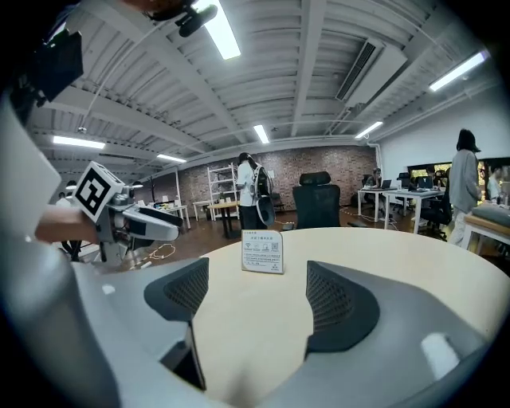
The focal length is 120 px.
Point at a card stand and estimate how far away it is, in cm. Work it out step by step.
Position in the image: (262, 252)
Endpoints: (241, 252), (283, 252)
Size in the image = 283 - 241 = 42 px
Actual size ≈ 11.4 cm
Distance = focal length · actual size / size in the image = 120 · 11.4 / 42 = 32.6 cm
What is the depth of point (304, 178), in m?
1.29
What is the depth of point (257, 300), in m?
0.21
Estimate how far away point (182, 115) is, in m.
2.11
